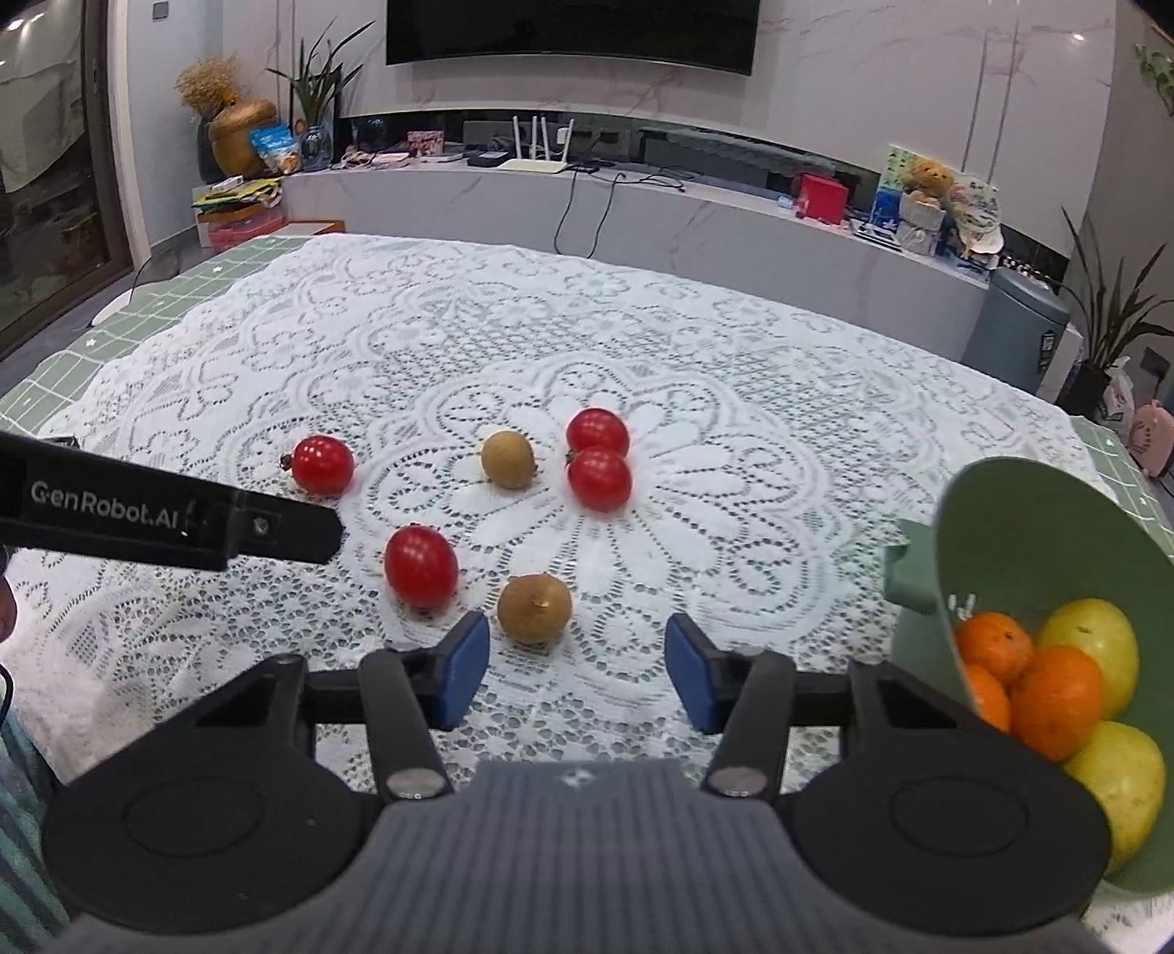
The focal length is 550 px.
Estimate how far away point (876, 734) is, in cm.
6.2
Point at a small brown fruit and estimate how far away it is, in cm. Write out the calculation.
Position in the image: (532, 604)
Opposite edges: (497, 609), (571, 609)
Span in pixels = 571 - 497 = 74 px
Actual span ≈ 2.7 cm
Distance = focal length · actual span / span in pixels = 550 · 2.7 / 74 = 20.1 cm
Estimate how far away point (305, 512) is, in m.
0.15
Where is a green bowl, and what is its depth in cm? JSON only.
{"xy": [1021, 538], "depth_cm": 19.4}
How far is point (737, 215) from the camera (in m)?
1.30
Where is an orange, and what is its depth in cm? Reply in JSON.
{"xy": [992, 641], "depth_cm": 16.8}
